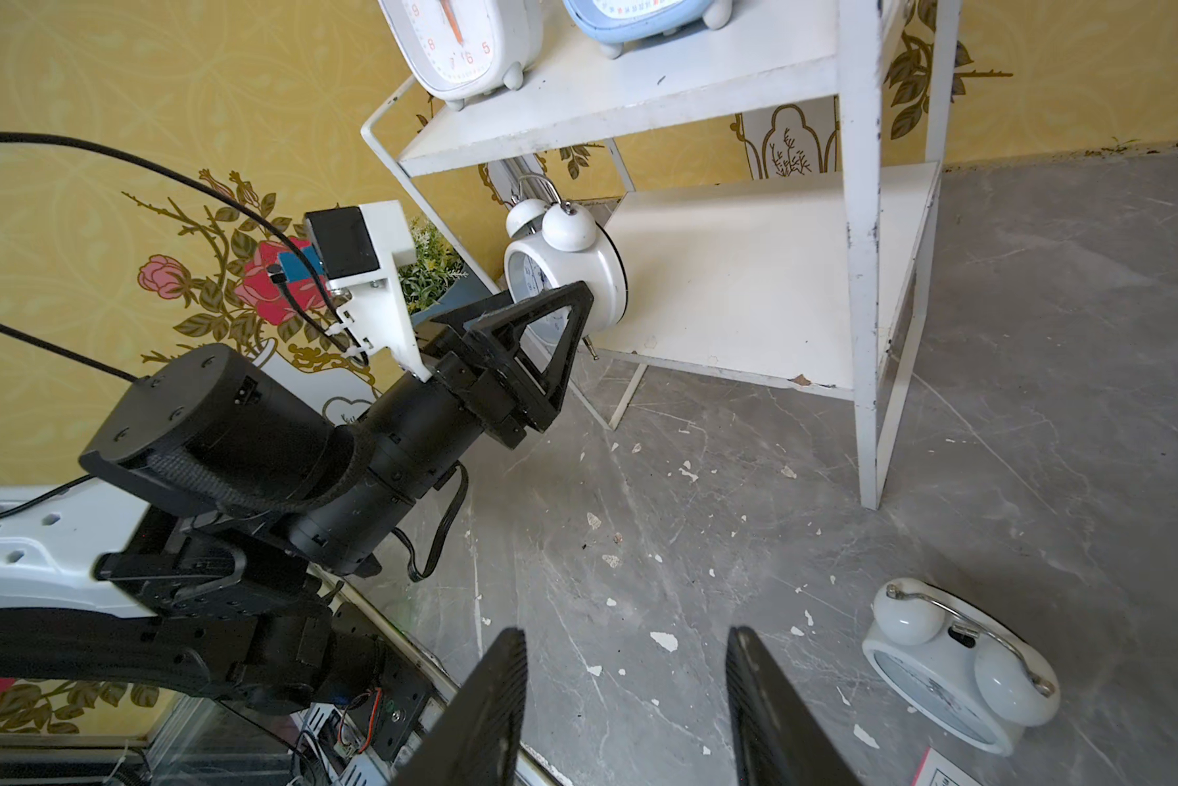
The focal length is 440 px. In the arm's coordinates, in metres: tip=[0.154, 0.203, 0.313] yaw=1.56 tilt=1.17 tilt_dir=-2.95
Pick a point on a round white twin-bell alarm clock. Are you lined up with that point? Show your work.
Round white twin-bell alarm clock: pixel (964, 669)
Going straight down, the gripper lands at: (800, 734)
Error right in the image ~ 0.100 m
Error up in the image ~ 0.022 m
Image right, in the arm's axes = (cos(yaw), sin(yaw)) = (cos(1.56), sin(1.56)) = (0.011, 1.000)
Image up, in the arm's axes = (-sin(yaw), cos(yaw)) = (-1.000, 0.011)
Move = error right * image right + error up * image up = 0.100 * (0.011, 1.000) + 0.022 * (-1.000, 0.011) = (-0.021, 0.100) m
Target = tip + move = (0.154, 0.203) + (-0.021, 0.100) = (0.133, 0.303) m
Distance to move = sqrt((-0.021)**2 + 0.100**2) = 0.102 m
Lined up (within 0.02 m)? 0.102 >= 0.02, so no
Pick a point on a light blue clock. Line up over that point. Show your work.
Light blue clock: pixel (605, 28)
Going straight down, the gripper lands at: (800, 734)
Error right in the image ~ 0.011 m (measured parallel to the ground, though from here the point appears left of the landing spot)
Error up in the image ~ 0.231 m
Image right, in the arm's axes = (cos(yaw), sin(yaw)) = (cos(1.56), sin(1.56)) = (0.011, 1.000)
Image up, in the arm's axes = (-sin(yaw), cos(yaw)) = (-1.000, 0.011)
Move = error right * image right + error up * image up = 0.011 * (0.011, 1.000) + 0.231 * (-1.000, 0.011) = (-0.231, 0.014) m
Target = tip + move = (0.154, 0.203) + (-0.231, 0.014) = (-0.077, 0.217) m
Distance to move = sqrt((-0.231)**2 + 0.014**2) = 0.231 m
Lined up already (within 0.02 m)? 0.231 >= 0.02, so no
